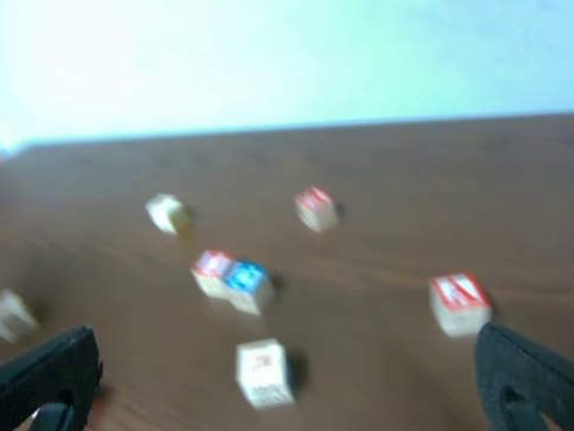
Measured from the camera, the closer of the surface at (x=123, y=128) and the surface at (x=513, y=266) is the surface at (x=513, y=266).
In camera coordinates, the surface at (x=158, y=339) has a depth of 0.350m.
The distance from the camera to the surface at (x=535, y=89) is 0.536m.
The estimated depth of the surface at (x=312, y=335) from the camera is 0.319m.
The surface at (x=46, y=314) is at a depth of 0.412m.
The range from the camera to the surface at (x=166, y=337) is 0.351m.
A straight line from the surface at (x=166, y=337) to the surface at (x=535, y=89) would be 0.566m long.
